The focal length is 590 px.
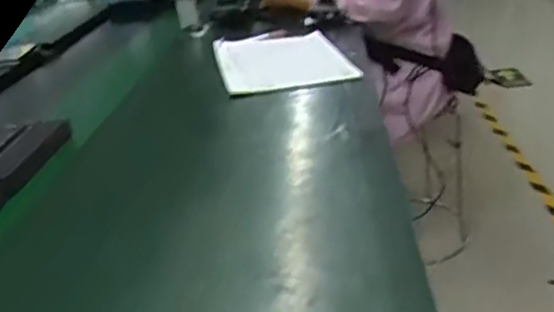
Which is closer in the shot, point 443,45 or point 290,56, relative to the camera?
point 290,56

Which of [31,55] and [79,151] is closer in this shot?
[79,151]

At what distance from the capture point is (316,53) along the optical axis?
1.029 m

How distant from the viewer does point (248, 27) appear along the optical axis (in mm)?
1380

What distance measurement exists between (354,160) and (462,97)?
2.834ft

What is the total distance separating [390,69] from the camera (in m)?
1.289

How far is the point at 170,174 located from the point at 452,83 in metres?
0.866

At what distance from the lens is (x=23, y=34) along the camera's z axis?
6.750ft

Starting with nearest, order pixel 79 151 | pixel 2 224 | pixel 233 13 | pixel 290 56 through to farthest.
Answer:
pixel 2 224
pixel 79 151
pixel 290 56
pixel 233 13

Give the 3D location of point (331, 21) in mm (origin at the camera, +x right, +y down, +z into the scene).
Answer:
(109, -270, 1186)

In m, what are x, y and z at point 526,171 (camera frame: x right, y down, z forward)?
(0.848, 0.052, 2.010)

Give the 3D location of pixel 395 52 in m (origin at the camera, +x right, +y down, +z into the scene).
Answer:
(0.271, -0.235, 1.348)

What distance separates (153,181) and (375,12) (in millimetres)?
640

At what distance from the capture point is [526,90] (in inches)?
104.65

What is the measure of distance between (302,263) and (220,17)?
773 millimetres

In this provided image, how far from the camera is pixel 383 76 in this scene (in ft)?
4.116

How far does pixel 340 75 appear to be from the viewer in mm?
947

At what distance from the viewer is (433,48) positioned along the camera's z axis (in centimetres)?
128.0

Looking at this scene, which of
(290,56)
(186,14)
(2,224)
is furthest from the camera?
(186,14)

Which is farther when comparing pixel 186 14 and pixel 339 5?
pixel 186 14

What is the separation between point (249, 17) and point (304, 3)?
196 mm

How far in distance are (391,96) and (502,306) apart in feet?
2.302

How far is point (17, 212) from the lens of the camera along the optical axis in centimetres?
62.4
